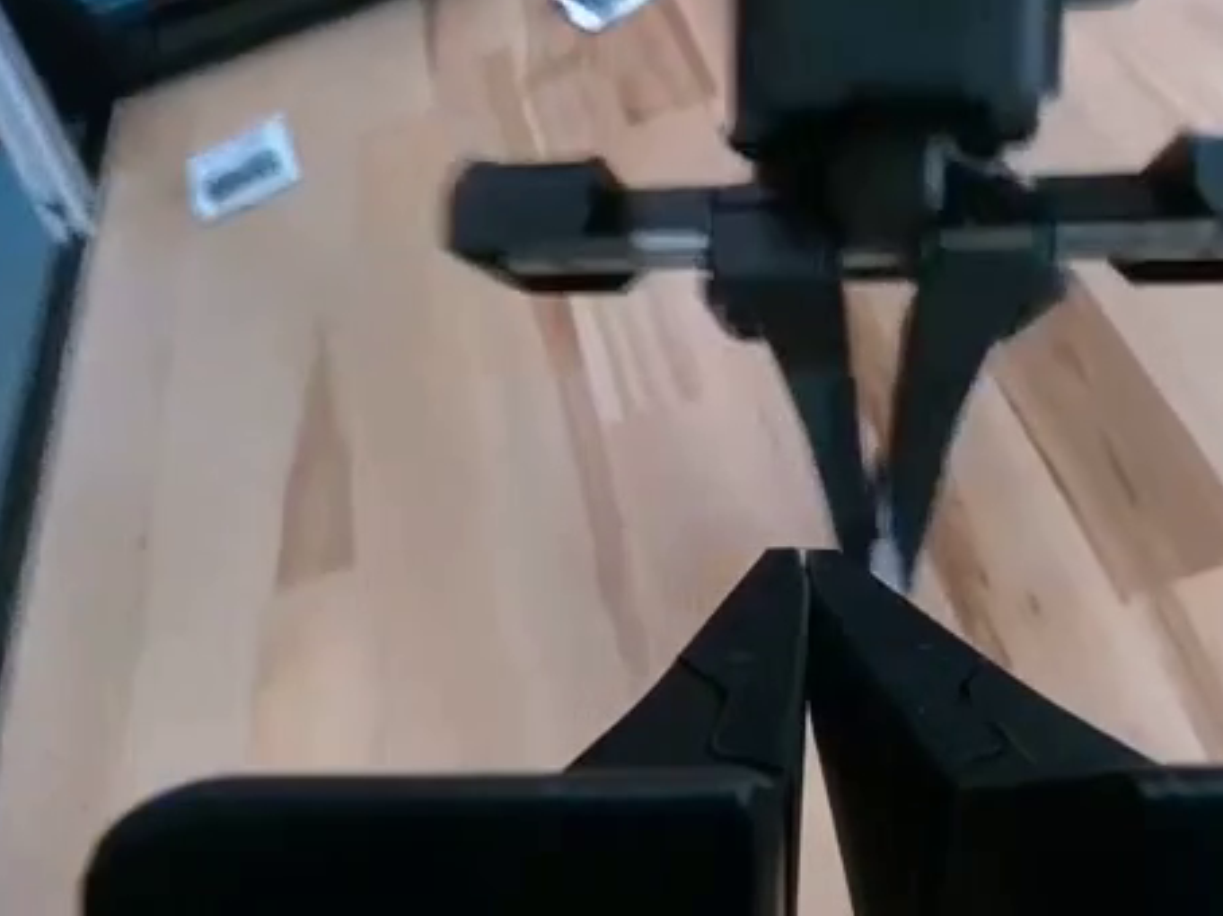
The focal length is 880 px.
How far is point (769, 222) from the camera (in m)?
0.18
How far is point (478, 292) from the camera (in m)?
0.35
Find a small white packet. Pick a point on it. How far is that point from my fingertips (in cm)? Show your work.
Where the fingertips would meet: at (812, 582), depth ≈ 10.9 cm
Small white packet: at (243, 171), depth ≈ 42.9 cm
Forward = object depth − fingertip depth = 42.9 − 10.9 = 32.0 cm
Right of the fingertips ≈ -25.0 cm
Down from the fingertips ≈ -14.8 cm
Total distance = √(forward² + right² + down²) = √(32.0² + (-25.0)² + (-14.8)²) = 43.2 cm
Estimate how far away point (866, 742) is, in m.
0.07
